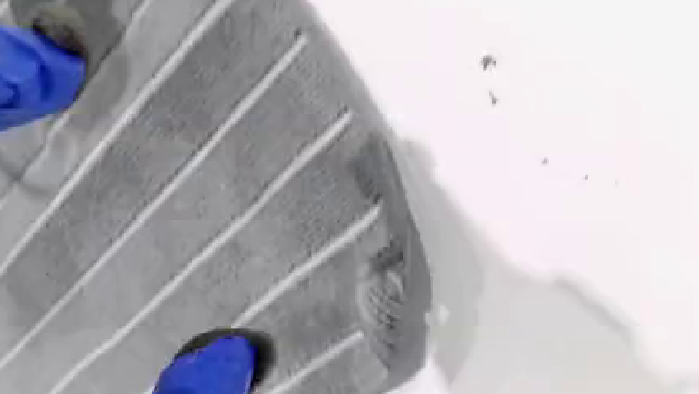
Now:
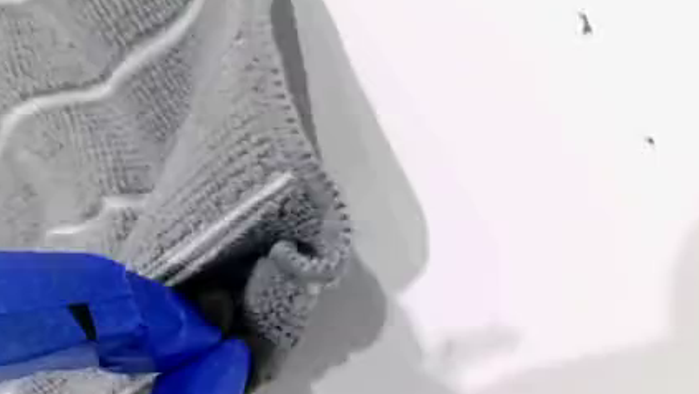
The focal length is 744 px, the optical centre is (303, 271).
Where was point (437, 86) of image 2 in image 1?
[446, 153]
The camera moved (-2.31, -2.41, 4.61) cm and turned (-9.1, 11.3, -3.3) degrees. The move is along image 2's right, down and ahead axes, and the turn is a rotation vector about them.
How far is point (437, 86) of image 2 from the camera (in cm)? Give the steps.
In image 1: (446, 153)
Lens distortion: small
With the camera's turn undone = (446, 153) rotated by (9.1, -11.3, 3.3) degrees = (310, 35)
Parallax in x = 310 - 437 = -127 px
Pixels from centre = 310 - 303 = 7 px
Depth = (focal length * move right - pixels from centre * move ahead) / parallax = (744 * (-2.31) - 7 * 4.61) / (-127) = (-1718.64 - 32.27) / (-127) = -1750.91 / (-127) = 13.8 cm
